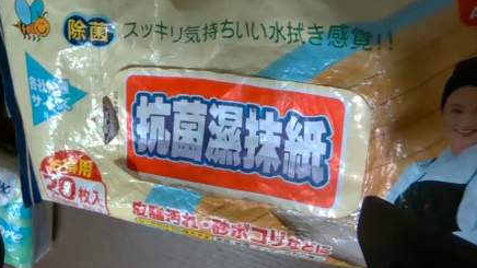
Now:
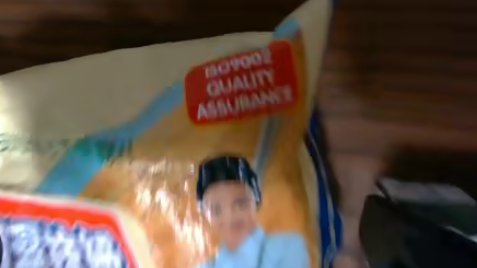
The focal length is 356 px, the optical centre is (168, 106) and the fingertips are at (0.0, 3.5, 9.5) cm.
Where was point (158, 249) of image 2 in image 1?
[376, 141]
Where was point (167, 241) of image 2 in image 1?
[390, 134]
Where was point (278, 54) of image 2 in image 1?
out of view
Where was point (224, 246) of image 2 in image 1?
[448, 149]
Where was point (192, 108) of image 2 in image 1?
[464, 9]
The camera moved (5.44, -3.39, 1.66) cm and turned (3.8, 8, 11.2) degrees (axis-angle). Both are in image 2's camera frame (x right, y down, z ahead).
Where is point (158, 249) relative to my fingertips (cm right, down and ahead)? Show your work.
In image 1: (376, 141)
Lens distortion: small
With the camera's turn undone = (376, 141) rotated by (-3.8, -8, -11.2) degrees = (320, 128)
Parallax in x = 320 - 158 = 162 px
Pixels from centre = 320 - 168 = 152 px
Depth = (focal length * move right - pixels from centre * move ahead) / parallax = (356 * 5.44 - 152 * 1.66) / 162 = (1936.64 - 252.32) / 162 = 1684.32 / 162 = 10.4 cm
Right of the camera = (x - centre x) * depth / focal length = (158 - 168) * 10.4 / 356 = -0.3 cm
Down from the camera = (y - centre y) * depth / focal length = (249 - 106) * 10.4 / 356 = 4.2 cm
From the fingertips = (right, down, depth) - fingertips = (-0.3, 4.2, 10.4) - (0.0, 3.5, 9.5) = (-0.3, 0.7, 0.9) cm
Between the fingers? maybe
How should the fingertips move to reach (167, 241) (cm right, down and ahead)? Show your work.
In image 1: (390, 134)
Lens distortion: small
With the camera's turn undone = (390, 134) rotated by (-3.8, -8, -11.2) degrees = (330, 119)
Parallax in x = 330 - 167 = 163 px
Pixels from centre = 330 - 168 = 162 px
Depth = (focal length * move right - pixels from centre * move ahead) / parallax = (356 * 5.44 - 162 * 1.66) / 163 = (1936.64 - 268.92) / 163 = 1667.72 / 163 = 10.2 cm
Right of the camera = (x - centre x) * depth / focal length = (167 - 168) * 10.2 / 356 = 0.0 cm
Down from the camera = (y - centre y) * depth / focal length = (241 - 106) * 10.2 / 356 = 3.9 cm
From the fingertips = (right, down, depth) - fingertips = (0.0, 3.9, 10.2) - (0.0, 3.5, 9.5) = (0.0, 0.4, 0.7) cm
Between the fingers? yes
